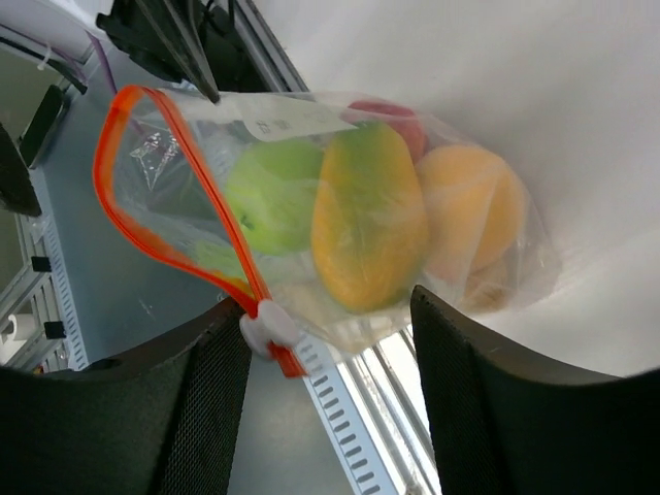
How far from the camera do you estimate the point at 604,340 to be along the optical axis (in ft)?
0.899

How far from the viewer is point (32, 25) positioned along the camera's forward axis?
55.5 centimetres

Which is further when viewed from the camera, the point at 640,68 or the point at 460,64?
the point at 460,64

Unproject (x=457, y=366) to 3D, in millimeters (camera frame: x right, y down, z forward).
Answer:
(29, 28, 96)

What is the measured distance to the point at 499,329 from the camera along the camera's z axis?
310 millimetres

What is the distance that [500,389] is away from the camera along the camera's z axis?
0.231ft

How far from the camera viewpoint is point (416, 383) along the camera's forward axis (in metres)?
0.341

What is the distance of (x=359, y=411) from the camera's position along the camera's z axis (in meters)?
0.365

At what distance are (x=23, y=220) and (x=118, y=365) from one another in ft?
2.230

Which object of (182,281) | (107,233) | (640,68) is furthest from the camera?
(107,233)

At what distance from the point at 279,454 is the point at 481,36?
43.2 centimetres

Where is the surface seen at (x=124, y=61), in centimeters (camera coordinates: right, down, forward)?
(-29.4, -26.5, 55.8)

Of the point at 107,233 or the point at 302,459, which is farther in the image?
the point at 107,233

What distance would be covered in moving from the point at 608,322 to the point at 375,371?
18.4 centimetres

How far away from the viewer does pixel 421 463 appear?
0.332 m

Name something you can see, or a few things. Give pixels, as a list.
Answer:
- food (366, 217)

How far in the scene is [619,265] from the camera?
0.897 feet

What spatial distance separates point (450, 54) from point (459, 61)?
0.039ft
